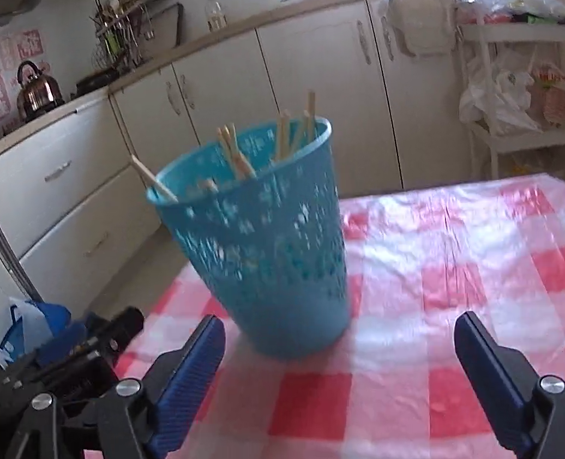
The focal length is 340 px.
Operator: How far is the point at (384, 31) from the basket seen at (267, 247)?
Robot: 93.9 centimetres.
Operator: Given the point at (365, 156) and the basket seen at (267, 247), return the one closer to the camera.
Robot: The basket seen at (267, 247).
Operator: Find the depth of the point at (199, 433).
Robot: 21.7 centimetres.
